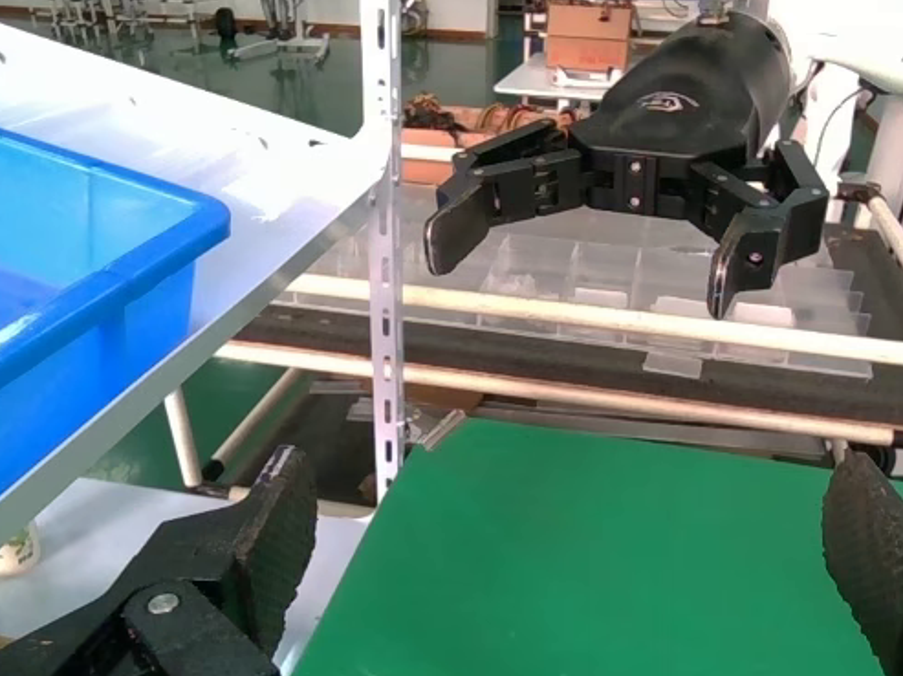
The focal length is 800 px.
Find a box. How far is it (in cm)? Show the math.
Location: (585, 28)
Endpoints: (546, 34), (628, 39)
Span in pixels = sqrt((628 - 546)^2 + (39 - 34)^2) = 82 px
Actual span: about 30.6 cm
Depth = focal length * actual span / span in pixels = 800 * 30.6 / 82 = 298.5 cm
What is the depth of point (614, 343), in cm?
108.3
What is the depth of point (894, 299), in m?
1.12
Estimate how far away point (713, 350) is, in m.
1.05
